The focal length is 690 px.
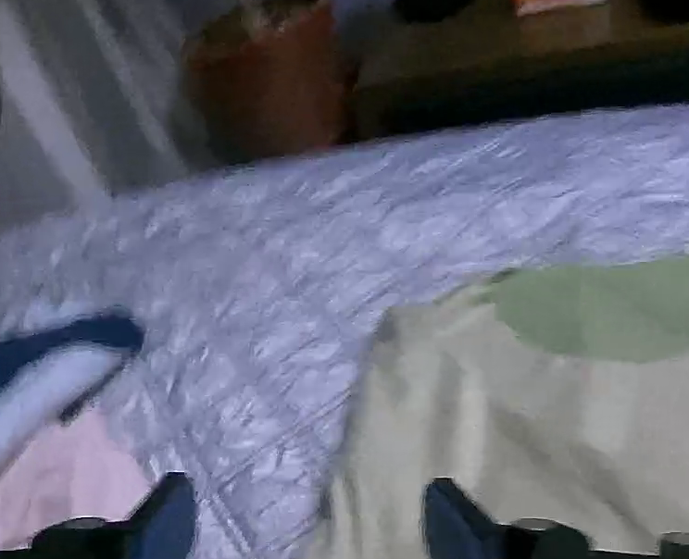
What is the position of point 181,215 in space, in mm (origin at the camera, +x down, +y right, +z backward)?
(-50, -123, -515)

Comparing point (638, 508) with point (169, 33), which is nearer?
point (638, 508)

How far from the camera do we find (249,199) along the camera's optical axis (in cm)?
49.5

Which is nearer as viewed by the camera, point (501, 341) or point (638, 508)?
point (638, 508)

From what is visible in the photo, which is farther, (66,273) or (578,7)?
(578,7)

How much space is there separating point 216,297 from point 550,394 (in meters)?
0.219

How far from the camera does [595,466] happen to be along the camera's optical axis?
0.246m

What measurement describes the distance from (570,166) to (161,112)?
893 mm

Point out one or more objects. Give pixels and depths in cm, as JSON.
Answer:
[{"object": "potted plant", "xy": [268, 70], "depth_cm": 94.2}, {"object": "green shirt", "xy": [638, 454], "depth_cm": 24.4}]

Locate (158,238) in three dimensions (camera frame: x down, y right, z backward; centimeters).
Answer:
(-3.2, -13.7, -50.1)

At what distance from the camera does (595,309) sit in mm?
306

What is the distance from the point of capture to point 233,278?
428 millimetres

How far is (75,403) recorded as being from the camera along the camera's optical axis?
1.254 feet

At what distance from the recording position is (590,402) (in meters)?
0.270

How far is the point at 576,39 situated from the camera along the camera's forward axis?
2.753ft

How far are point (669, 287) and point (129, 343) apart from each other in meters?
0.298

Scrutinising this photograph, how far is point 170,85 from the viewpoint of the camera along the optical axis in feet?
3.759

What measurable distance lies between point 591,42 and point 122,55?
2.372 ft
